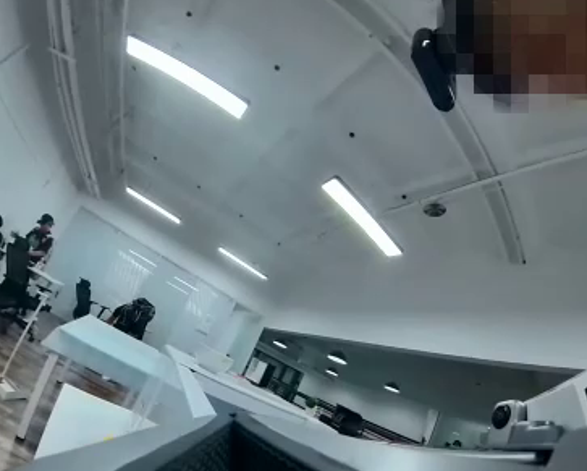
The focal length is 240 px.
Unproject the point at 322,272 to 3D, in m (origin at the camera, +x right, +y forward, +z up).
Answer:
(0.673, 5.628, -0.824)

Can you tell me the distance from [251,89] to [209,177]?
226.5 centimetres

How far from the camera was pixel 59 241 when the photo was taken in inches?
153.62

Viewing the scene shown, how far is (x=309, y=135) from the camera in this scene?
3.27m

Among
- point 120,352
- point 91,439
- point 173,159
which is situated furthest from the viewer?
point 173,159

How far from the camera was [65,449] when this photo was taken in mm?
207

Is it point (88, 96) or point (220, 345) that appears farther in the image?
point (220, 345)

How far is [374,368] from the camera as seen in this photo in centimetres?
558.0

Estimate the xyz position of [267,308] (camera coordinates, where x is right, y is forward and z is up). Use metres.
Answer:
(-0.656, 6.378, -1.940)

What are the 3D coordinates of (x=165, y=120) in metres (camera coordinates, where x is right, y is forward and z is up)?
(-2.046, 3.807, 2.078)

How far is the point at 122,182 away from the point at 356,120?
17.577ft

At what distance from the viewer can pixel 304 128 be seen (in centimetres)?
320.6

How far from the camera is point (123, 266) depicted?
464.1 cm

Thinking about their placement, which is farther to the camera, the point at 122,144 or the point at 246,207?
the point at 246,207

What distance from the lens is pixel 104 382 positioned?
1999 millimetres

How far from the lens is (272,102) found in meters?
3.02

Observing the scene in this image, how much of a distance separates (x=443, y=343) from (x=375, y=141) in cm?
267.1

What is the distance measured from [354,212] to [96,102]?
13.522ft

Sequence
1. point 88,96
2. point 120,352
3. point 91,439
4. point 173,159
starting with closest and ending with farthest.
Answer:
1. point 91,439
2. point 120,352
3. point 88,96
4. point 173,159

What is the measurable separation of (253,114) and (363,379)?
620.7cm

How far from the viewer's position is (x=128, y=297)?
14.717 ft

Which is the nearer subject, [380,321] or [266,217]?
[380,321]

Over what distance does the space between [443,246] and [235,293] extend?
4620 mm
